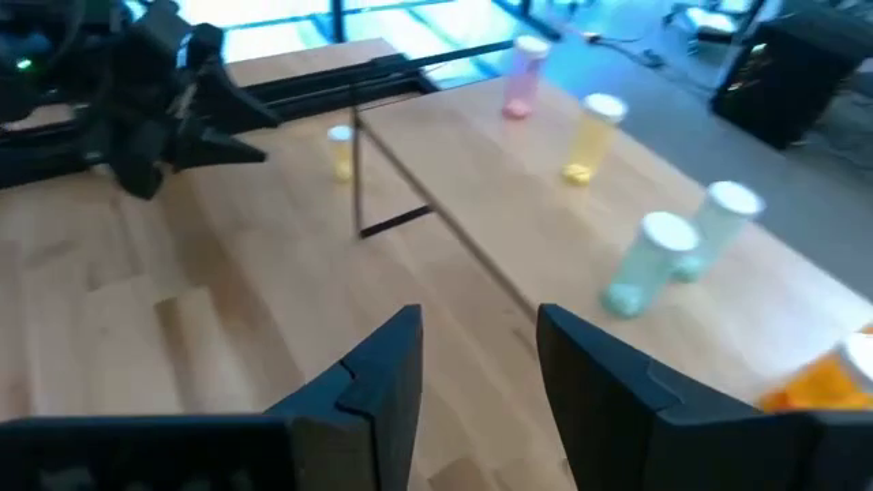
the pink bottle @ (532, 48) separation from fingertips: 11.4 inches.
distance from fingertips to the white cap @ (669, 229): 5.8 inches.
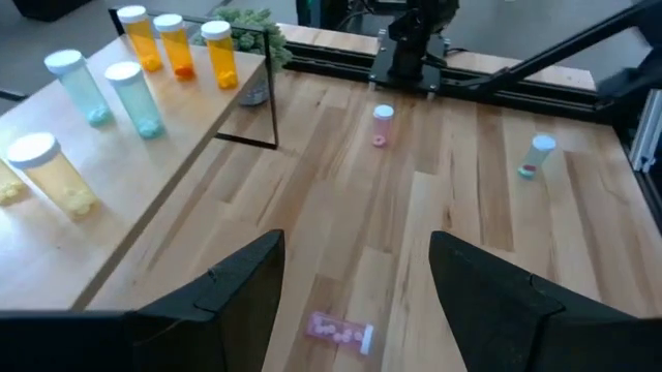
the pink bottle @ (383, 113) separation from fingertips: 15.4 inches.
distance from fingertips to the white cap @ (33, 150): 8.5 inches.
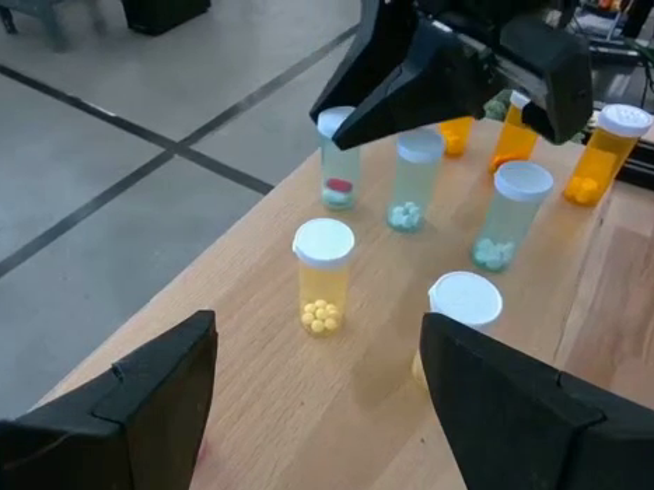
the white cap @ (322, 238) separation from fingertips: 3.8 inches.
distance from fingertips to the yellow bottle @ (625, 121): 10.2 inches.
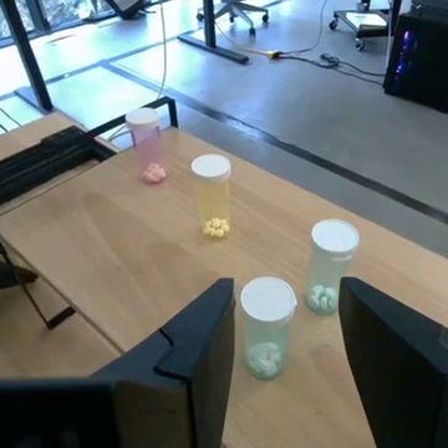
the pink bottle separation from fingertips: 10.0 inches.
